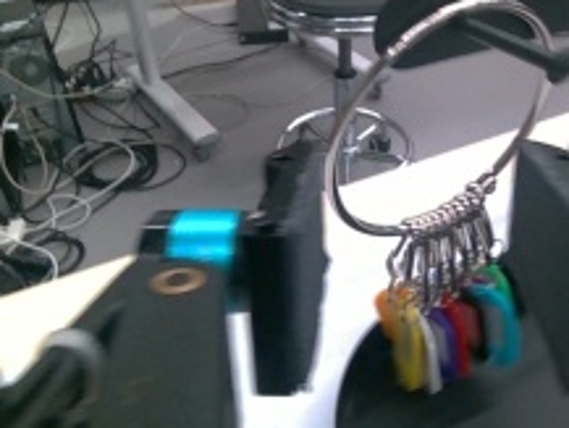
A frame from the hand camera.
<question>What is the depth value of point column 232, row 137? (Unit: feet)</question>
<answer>5.4 feet</answer>
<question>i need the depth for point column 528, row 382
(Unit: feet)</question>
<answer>0.9 feet</answer>
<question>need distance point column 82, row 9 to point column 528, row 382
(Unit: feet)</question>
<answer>8.2 feet</answer>
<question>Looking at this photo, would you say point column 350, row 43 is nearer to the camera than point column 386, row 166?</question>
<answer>Yes</answer>
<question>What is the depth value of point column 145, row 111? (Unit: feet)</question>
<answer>5.8 feet</answer>
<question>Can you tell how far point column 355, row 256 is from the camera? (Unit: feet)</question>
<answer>1.2 feet</answer>
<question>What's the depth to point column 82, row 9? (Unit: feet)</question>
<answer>7.9 feet</answer>
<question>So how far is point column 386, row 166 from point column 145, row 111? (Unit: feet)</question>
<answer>2.6 feet</answer>
